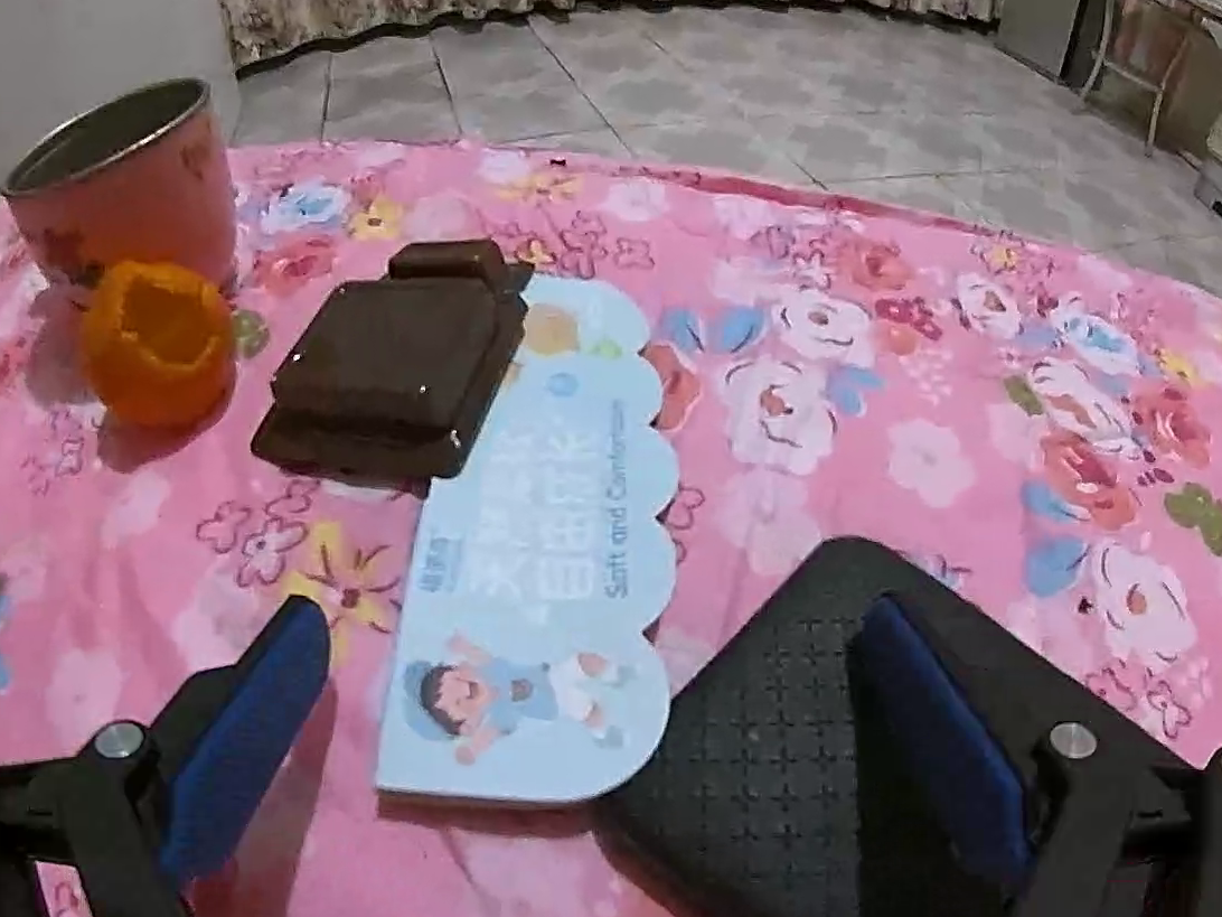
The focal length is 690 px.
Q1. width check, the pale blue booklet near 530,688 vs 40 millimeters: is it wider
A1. Yes.

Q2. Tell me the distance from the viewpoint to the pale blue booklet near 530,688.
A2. 113 millimeters.

